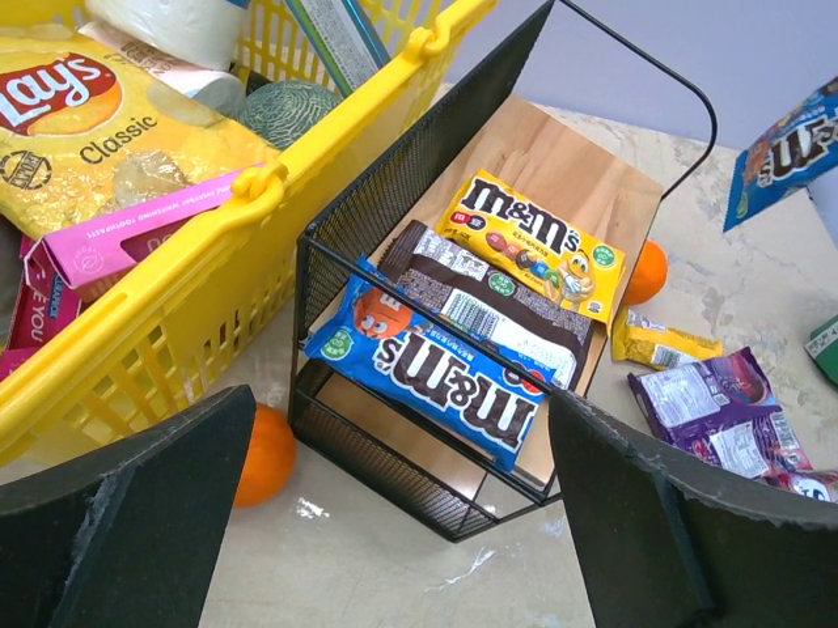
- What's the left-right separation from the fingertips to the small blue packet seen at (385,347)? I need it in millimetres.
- It comes to 12 millimetres to the left.
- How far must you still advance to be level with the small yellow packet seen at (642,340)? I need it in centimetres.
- 25 centimetres from the fingertips.
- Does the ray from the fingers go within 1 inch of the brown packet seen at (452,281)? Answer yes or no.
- No.
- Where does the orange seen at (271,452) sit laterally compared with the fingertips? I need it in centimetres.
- 10 centimetres to the left, approximately.
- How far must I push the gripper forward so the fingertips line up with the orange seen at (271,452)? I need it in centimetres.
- 8 centimetres from the fingertips.
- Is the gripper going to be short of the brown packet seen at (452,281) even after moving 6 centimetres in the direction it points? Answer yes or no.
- Yes.
